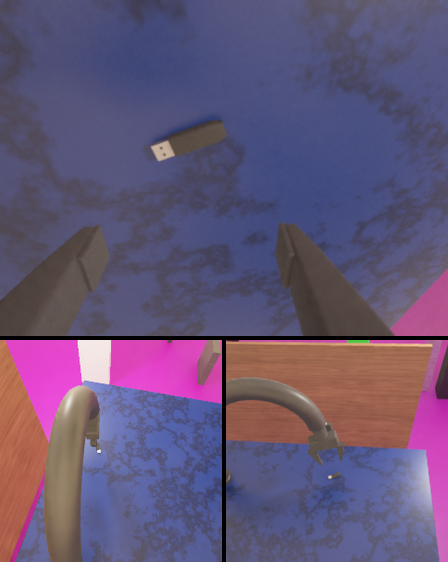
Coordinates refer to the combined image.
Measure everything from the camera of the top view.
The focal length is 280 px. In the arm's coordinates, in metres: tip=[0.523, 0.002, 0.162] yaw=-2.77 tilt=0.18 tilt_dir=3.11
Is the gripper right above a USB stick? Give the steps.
USB stick: at (190, 139)
Spot straight below the gripper: (178, 137)
Gap right in the picture ≈ 0.007 m
Gap up in the picture ≈ -0.002 m
Picture right, in the arm's axes = (cos(yaw), sin(yaw)) = (cos(-2.77), sin(-2.77)) = (-0.932, -0.363)
Picture up, in the arm's axes = (-sin(yaw), cos(yaw)) = (0.363, -0.932)
Move = gap right * picture right + gap up * picture up = 0.007 * (-0.932, -0.363) + (-0.002) * (0.363, -0.932) = (-0.007, -0.001) m
New position = tip + move = (0.523, 0.002) + (-0.007, -0.001) = (0.516, 0.001) m
Length of the move = sqrt((-0.007)^2 + (-0.001)^2) = 0.007 m
Lined up (within 0.02 m)? 0.007 < 0.02, so yes
